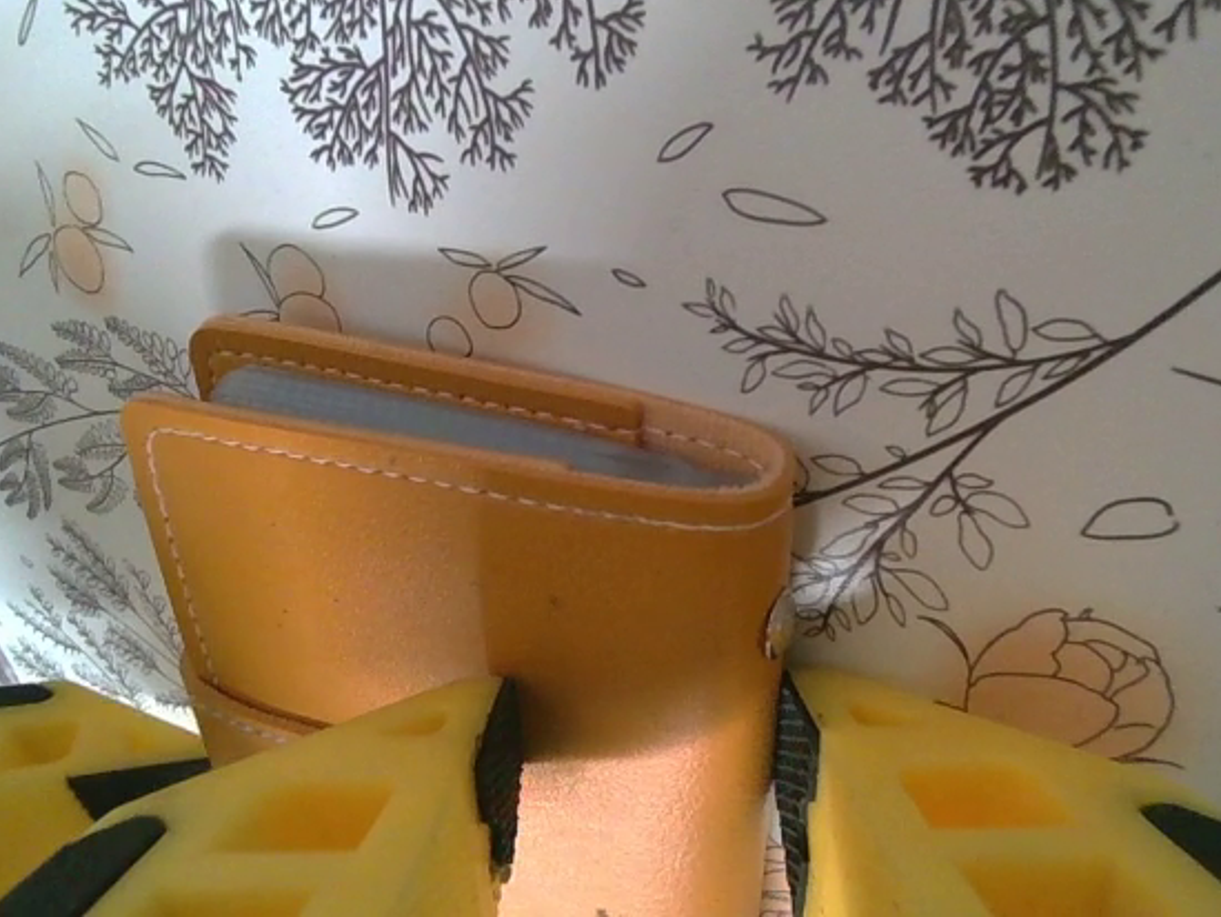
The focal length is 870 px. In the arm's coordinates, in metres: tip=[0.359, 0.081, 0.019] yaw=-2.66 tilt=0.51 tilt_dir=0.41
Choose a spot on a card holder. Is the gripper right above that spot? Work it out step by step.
Card holder: pixel (476, 560)
Where the gripper would land: (648, 713)
Offset right in the image ≈ -0.015 m
Offset up in the image ≈ 0.020 m
Image right, in the arm's axes = (cos(yaw), sin(yaw)) = (cos(-2.66), sin(-2.66)) = (-0.886, -0.463)
Image up, in the arm's axes = (-sin(yaw), cos(yaw)) = (0.463, -0.886)
Move = offset right × image right + offset up × image up = -0.015 × (-0.886, -0.463) + 0.020 × (0.463, -0.886) = (0.023, -0.011) m
New position = tip + move = (0.359, 0.081) + (0.023, -0.011) = (0.382, 0.070) m
Length of the move = √(0.023² + (-0.011)²) = 0.025 m
Lined up (within 0.02 m)? 0.025 ≥ 0.02, so no
